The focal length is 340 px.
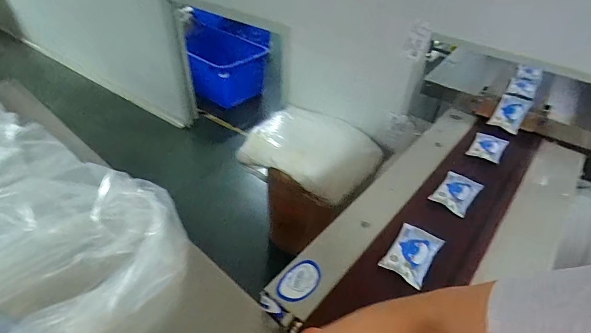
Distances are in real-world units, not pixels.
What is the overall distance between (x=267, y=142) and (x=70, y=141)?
2.252ft

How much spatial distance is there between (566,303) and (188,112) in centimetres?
244.0

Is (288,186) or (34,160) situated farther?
(288,186)

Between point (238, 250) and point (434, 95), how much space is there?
1.41m

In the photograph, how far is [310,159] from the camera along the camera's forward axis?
4.461 feet

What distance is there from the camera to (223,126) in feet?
8.42

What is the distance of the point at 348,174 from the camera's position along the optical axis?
4.434ft

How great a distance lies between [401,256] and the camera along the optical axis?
2.315 ft

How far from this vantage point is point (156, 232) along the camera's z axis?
0.73 m

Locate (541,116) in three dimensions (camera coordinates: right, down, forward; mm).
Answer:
(750, -153, 1048)

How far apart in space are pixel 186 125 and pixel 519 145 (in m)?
2.06

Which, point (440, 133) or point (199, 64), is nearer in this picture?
point (440, 133)

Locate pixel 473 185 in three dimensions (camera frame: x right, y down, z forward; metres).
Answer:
(0.458, 0.050, 0.883)

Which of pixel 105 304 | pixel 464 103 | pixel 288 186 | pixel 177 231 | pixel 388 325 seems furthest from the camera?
pixel 288 186

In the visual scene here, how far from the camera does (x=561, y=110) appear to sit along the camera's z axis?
1056 mm

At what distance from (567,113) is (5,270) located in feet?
5.09

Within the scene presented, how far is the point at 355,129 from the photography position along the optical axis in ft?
5.19

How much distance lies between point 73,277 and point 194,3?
5.609 feet

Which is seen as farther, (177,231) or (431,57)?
(431,57)

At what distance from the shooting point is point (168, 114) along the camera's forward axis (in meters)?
2.50

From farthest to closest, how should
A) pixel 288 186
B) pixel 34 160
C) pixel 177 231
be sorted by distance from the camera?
pixel 288 186, pixel 34 160, pixel 177 231

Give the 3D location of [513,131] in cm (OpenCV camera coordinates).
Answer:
(69.8, -11.1, 109.8)

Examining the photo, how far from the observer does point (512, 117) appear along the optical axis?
3.494 feet
